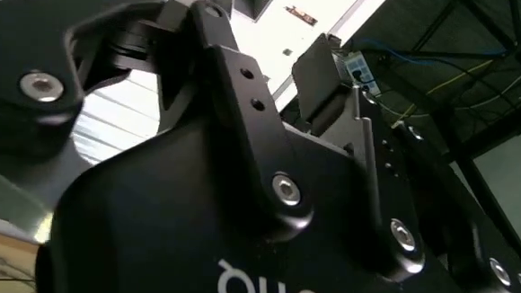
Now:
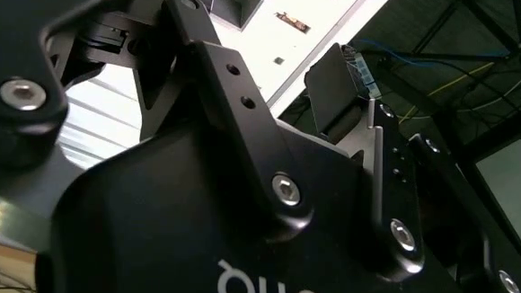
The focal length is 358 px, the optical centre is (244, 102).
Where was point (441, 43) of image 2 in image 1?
[439, 42]
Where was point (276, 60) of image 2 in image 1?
[285, 52]
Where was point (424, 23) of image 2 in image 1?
[423, 22]
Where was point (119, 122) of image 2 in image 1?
[134, 111]
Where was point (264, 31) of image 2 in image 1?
[276, 24]
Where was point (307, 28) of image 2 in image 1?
[315, 21]
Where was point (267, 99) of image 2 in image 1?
[275, 89]
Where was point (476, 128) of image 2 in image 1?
[474, 125]
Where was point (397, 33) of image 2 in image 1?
[396, 32]
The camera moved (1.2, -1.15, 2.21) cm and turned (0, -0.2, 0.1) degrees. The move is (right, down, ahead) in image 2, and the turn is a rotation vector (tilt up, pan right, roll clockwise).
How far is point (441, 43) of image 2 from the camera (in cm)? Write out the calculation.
In image 1: (439, 42)
Lens distortion: small
Corrected for the turn = (439, 42) rotated by (0, 0.2, -0.1) degrees = (441, 42)
Parallax in y = 42 - 43 = -1 px, too small to triangulate
Depth by eye ≈ 121.0 cm
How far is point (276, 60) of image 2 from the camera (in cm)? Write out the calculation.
In image 1: (285, 52)
Lens distortion: small
Corrected for the turn = (285, 52) rotated by (0, 0.2, -0.1) degrees = (286, 52)
Parallax in x = 286 - 276 = 10 px
Pixels from centre = 286 - 244 = 42 px
Depth = (focal length * move right - pixels from centre * move ahead) / parallax = (358 * 1.2 - 42 * 2.21) / 10 = (429.6 - 92.82) / 10 = 336.78 / 10 = 33.7 cm
